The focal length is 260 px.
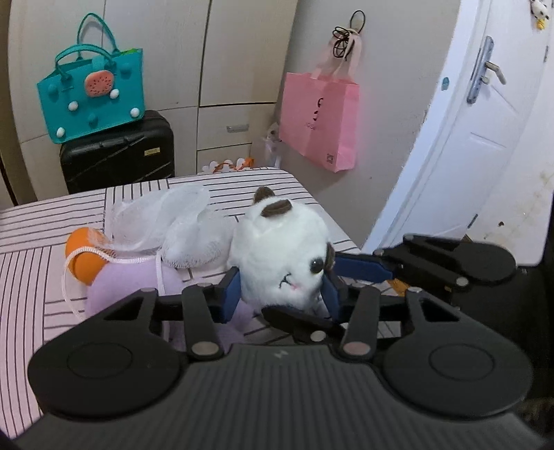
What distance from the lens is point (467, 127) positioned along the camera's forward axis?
605mm

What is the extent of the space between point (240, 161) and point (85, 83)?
2.460 ft

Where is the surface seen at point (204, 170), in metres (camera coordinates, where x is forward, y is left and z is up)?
(1.067, 0.322, 0.185)

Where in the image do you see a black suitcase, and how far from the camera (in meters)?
[118, 156], 0.593 meters

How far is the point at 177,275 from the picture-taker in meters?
0.146

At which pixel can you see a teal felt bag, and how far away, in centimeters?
(92, 97), 48.6 centimeters

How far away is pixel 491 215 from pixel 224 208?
1.521 meters

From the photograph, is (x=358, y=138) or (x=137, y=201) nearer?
(x=137, y=201)

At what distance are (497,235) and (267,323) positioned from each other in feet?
5.107

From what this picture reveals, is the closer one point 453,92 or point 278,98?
point 453,92

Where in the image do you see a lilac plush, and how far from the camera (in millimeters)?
(125, 280), 127 millimeters

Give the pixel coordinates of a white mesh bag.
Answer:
[176, 226]

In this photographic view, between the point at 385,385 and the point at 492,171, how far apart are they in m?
1.331

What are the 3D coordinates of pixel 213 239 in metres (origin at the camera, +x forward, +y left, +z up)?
(0.164, 0.043, -0.016)

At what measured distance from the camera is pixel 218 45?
748mm

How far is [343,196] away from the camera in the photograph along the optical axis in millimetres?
823

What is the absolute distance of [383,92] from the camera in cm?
60.2

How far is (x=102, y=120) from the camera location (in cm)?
54.9

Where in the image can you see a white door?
(478, 138)

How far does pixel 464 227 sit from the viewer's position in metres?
1.187

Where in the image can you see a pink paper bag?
(320, 121)

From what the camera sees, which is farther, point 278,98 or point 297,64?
point 278,98

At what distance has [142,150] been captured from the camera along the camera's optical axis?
0.635 m
